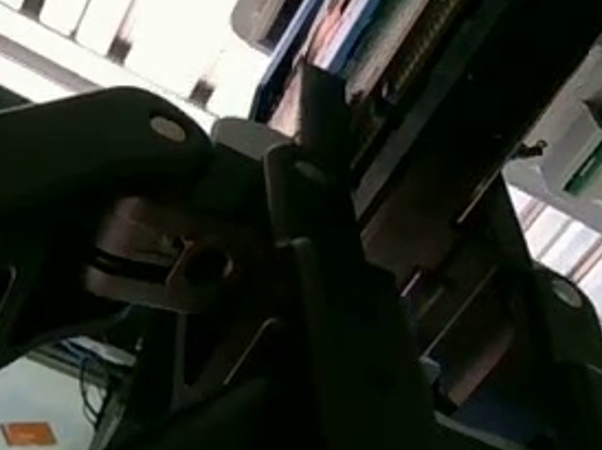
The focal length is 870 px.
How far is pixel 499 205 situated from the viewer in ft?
0.453

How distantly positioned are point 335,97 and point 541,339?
2.22 inches

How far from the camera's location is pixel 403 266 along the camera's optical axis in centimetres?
13.6

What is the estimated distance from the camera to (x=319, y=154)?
0.125 meters

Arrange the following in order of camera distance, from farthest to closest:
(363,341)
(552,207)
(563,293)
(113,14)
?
(552,207), (113,14), (563,293), (363,341)

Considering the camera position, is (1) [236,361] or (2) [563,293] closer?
(1) [236,361]

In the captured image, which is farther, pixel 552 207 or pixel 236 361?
pixel 552 207

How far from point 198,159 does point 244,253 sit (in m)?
0.013

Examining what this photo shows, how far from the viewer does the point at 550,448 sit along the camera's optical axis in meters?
0.098

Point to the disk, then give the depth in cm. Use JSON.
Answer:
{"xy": [447, 7], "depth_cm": 12.7}

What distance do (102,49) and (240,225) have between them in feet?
0.945

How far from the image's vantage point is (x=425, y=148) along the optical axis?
0.127 meters

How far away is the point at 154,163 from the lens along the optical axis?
104 mm

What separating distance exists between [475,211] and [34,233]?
7.0 cm

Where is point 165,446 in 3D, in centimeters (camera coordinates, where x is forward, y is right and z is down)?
(7.5, -1.2, 1.9)

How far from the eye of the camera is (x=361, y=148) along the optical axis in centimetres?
13.2

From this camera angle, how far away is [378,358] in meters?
0.086

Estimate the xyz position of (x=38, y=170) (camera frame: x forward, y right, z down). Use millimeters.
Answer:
(94, -28, -6)
